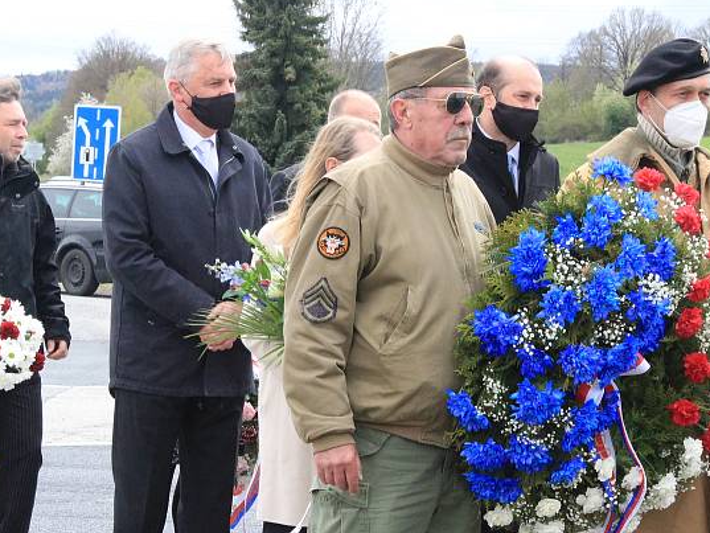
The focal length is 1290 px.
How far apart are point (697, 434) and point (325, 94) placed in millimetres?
36349

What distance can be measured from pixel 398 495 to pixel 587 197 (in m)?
1.02

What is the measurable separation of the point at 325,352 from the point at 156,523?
185 centimetres

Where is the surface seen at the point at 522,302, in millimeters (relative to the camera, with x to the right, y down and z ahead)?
(473, 101, 3658)

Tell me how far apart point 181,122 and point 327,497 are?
203 centimetres

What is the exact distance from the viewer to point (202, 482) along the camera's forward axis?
525cm

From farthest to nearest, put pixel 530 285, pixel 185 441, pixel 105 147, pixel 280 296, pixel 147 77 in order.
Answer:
pixel 147 77 → pixel 105 147 → pixel 185 441 → pixel 280 296 → pixel 530 285

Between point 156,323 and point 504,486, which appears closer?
point 504,486

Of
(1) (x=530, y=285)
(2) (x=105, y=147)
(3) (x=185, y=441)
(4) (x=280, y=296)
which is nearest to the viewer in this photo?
(1) (x=530, y=285)

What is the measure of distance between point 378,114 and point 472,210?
2429mm

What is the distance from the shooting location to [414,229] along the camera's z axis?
150 inches

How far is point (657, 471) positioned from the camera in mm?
3737

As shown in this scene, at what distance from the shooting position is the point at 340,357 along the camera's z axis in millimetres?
3692

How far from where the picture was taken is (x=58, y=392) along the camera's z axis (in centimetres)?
1245

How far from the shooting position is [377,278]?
3764mm

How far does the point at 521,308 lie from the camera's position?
364 centimetres

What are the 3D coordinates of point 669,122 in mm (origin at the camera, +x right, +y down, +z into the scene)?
(1038, -475, 4305)

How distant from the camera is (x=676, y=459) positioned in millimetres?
3756

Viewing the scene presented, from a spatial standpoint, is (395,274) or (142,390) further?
(142,390)

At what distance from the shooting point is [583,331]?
3.62m

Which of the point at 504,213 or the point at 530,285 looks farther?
the point at 504,213

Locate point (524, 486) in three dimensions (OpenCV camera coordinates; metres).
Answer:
(0.48, 0.62, 3.67)

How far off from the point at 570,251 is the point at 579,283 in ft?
0.41
